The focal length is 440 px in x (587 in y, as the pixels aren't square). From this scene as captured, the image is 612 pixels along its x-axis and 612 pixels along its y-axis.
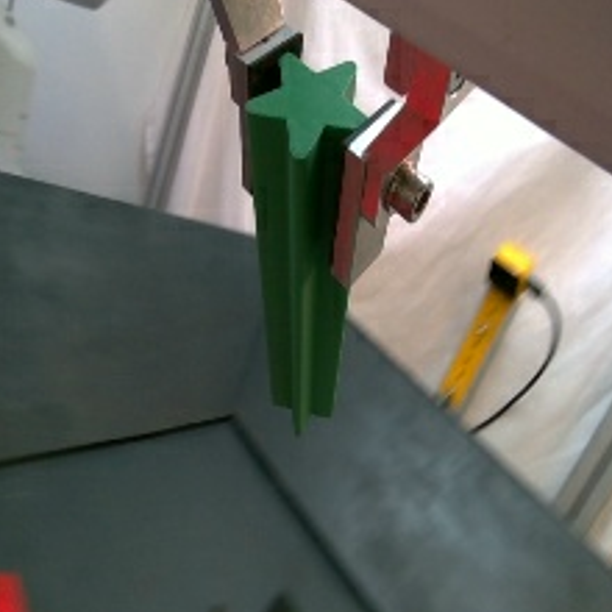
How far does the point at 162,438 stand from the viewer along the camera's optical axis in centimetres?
51.3

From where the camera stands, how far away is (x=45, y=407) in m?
0.407

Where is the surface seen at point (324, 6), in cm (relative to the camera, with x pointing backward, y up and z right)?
(-81.7, 42.3, 3.4)

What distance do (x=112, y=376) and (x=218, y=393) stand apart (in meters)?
0.155

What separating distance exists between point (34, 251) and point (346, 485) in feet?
1.311

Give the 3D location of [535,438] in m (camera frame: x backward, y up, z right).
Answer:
(-0.602, -0.134, 0.309)

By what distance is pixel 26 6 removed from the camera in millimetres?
783

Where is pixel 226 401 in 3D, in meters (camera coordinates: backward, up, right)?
(-0.596, -0.099, -0.110)

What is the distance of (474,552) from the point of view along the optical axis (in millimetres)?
491

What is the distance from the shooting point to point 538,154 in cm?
60.6

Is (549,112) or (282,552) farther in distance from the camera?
(282,552)

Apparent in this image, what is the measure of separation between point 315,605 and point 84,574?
0.227m

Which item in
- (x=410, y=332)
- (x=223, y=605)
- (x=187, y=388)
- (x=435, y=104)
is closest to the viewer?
(x=435, y=104)

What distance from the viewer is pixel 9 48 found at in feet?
1.639

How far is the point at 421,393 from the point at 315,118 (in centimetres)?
51.2

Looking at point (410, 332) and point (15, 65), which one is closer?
point (15, 65)

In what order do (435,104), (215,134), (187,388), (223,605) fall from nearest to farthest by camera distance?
(435,104) < (223,605) < (187,388) < (215,134)

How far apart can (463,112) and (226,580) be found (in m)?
0.572

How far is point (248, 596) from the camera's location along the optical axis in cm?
41.6

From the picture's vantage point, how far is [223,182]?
983mm

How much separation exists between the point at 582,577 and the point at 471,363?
8.68 inches

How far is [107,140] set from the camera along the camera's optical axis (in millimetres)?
988

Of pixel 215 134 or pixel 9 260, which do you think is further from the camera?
pixel 215 134
